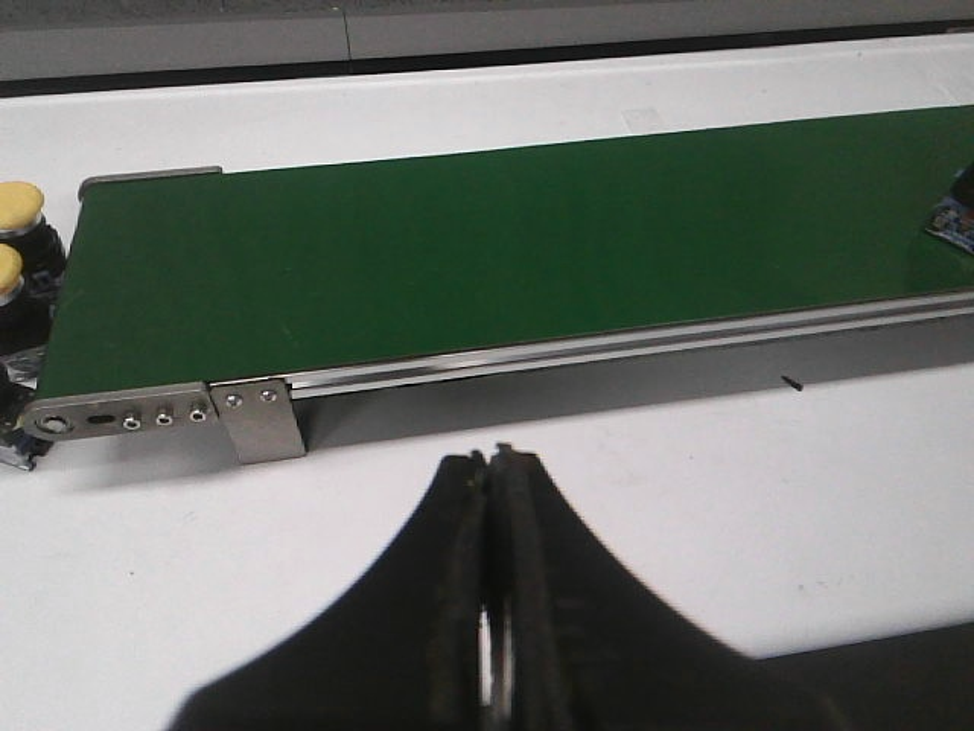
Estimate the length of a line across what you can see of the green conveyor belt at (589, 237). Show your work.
Physical size ~ 47.4 cm
Edges: (65, 291), (934, 203)
Size in the image = sqrt((934 - 65)**2 + (291 - 203)**2) = 873 px
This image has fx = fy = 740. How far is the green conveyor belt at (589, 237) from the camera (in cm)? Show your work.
Distance = focal length * physical size / size in the image = 740 * 47.4 / 873 = 40.2 cm
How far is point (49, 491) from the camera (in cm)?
38.3
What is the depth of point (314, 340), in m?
0.36
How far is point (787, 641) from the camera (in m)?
0.35
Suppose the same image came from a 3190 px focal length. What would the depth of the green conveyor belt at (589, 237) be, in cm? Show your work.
Distance = focal length * physical size / size in the image = 3190 * 47.4 / 873 = 173.2 cm
